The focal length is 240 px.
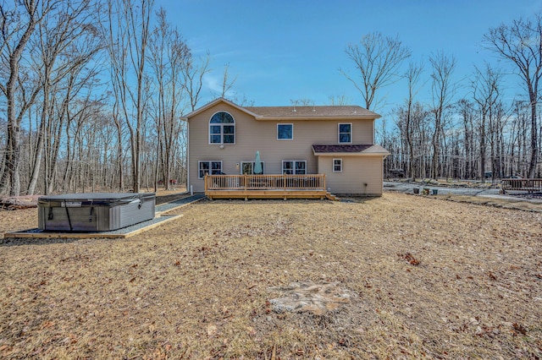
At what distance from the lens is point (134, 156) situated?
14.8 m

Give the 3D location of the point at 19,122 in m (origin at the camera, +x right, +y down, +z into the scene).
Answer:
(-11.54, -2.66, 11.16)

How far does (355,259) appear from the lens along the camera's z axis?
439cm

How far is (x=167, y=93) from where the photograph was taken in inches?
901

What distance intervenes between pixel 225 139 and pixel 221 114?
1.62m

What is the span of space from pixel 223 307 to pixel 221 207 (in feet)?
26.2

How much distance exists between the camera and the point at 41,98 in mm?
15812

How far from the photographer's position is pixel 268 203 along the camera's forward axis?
11.8 meters

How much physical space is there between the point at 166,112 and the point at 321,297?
25117 mm

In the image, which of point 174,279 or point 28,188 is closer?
point 174,279

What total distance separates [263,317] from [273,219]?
5350 mm

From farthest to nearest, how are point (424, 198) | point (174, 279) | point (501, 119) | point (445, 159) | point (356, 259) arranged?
point (445, 159) > point (501, 119) > point (424, 198) > point (356, 259) > point (174, 279)

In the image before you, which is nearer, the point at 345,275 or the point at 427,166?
the point at 345,275

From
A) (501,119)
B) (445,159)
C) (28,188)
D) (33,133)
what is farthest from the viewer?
(445,159)

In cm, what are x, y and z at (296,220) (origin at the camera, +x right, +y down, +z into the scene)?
(81, 130, 769)

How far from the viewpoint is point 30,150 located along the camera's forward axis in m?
19.2

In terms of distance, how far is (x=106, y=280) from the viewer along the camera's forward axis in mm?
3549

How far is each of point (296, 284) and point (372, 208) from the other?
26.1 ft

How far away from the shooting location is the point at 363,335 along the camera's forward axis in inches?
91.1

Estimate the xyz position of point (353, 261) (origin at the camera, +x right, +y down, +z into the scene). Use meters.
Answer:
(1.46, 1.44, 4.30)

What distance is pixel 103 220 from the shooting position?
19.6 ft

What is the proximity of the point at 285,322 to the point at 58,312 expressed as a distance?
2543 mm

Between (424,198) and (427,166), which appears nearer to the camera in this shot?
(424,198)
